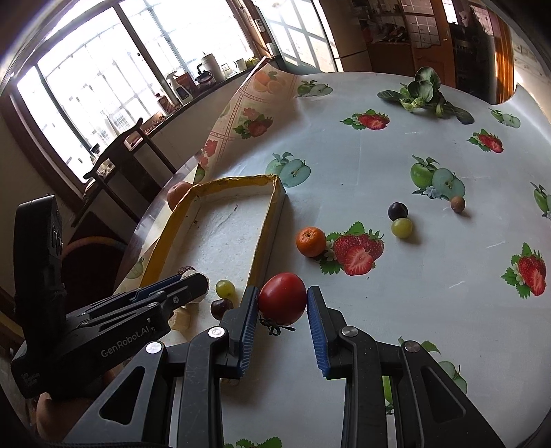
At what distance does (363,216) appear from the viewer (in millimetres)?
262

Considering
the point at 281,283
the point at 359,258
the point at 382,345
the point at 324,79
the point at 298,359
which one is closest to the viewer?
the point at 382,345

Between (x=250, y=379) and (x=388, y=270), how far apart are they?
0.191 m

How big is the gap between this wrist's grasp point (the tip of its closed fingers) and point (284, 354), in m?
0.108

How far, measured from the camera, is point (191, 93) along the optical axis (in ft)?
3.507

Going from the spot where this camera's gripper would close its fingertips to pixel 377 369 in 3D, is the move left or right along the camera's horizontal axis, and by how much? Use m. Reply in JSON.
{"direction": "right", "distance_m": 0.032}

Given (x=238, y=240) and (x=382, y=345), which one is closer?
(x=382, y=345)

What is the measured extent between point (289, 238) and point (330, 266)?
0.072m

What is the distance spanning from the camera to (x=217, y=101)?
1174mm

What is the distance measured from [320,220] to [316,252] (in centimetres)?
6.1

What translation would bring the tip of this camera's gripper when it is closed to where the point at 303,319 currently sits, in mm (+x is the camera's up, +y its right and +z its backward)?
(-51, 24, -84)

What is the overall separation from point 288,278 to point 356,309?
116 millimetres

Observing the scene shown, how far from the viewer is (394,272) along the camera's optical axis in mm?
205

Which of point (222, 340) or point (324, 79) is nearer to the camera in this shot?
point (222, 340)

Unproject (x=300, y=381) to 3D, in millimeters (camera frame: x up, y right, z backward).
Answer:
(-140, 20, -172)

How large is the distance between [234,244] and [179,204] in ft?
0.458

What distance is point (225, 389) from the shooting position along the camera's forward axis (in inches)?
7.31

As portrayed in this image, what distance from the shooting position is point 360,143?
1.043ft

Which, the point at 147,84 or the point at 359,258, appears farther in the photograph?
the point at 147,84

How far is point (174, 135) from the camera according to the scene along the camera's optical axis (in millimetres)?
1073

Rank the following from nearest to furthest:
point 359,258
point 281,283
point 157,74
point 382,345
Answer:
point 382,345 < point 281,283 < point 359,258 < point 157,74

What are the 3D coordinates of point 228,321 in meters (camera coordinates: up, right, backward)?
(-0.038, -0.024, -0.089)

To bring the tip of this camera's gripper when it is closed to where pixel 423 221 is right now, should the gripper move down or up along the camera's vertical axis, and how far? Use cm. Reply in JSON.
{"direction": "up", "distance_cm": 5.7}

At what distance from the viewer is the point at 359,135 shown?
325 millimetres

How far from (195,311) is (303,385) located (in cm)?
17.3

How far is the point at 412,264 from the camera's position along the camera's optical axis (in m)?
0.201

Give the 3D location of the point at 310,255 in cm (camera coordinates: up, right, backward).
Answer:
(-2.1, 3.4, -24.6)
